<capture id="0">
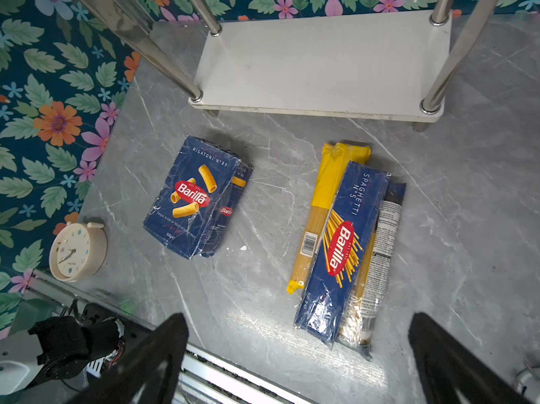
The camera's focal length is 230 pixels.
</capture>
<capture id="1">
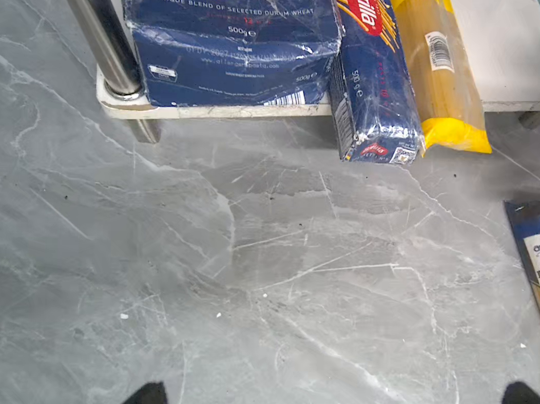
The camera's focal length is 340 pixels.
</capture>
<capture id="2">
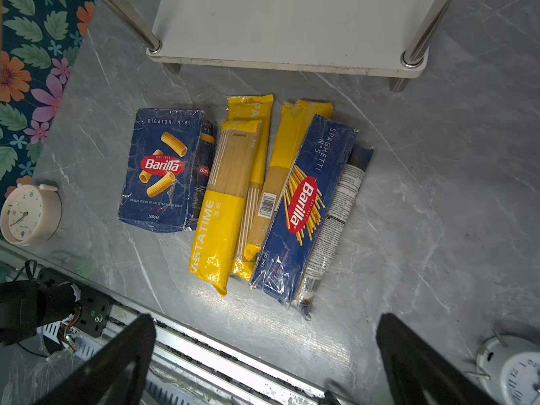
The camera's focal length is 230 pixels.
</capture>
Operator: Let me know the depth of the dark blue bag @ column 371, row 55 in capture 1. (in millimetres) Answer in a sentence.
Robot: From the lens, the dark blue bag @ column 371, row 55 in capture 1 is about 270 millimetres away.
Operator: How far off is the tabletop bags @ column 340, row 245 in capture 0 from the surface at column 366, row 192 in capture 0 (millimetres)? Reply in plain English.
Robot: Straight-line distance, the surface at column 366, row 192 in capture 0 to the tabletop bags @ column 340, row 245 in capture 0: 90 millimetres.
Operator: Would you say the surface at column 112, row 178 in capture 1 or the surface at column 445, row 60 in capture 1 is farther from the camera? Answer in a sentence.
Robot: Of the surface at column 112, row 178 in capture 1 and the surface at column 445, row 60 in capture 1, the more distant from the viewpoint is the surface at column 112, row 178 in capture 1.
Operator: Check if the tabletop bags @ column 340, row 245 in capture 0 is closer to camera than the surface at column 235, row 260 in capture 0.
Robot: yes
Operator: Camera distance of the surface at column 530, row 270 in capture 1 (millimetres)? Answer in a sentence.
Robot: The scene depth at the surface at column 530, row 270 in capture 1 is 315 millimetres.
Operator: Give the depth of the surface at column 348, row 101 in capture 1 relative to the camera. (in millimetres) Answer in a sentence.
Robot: The photo places the surface at column 348, row 101 in capture 1 at a depth of 267 millimetres.
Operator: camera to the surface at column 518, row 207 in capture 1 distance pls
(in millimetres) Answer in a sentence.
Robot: In camera coordinates, the surface at column 518, row 207 in capture 1 has a depth of 338 millimetres.
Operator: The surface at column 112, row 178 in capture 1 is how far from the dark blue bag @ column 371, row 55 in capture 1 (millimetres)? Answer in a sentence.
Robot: Measured in 3D, the distance from the dark blue bag @ column 371, row 55 in capture 1 to the surface at column 112, row 178 in capture 1 is 246 millimetres.
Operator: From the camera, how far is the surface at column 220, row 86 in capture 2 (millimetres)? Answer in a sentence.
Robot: The distance between the lens and the surface at column 220, row 86 in capture 2 is 471 millimetres.
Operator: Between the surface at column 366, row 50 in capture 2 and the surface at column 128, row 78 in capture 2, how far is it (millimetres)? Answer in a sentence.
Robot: The straight-line distance between the surface at column 128, row 78 in capture 2 and the surface at column 366, row 50 in capture 2 is 523 millimetres.
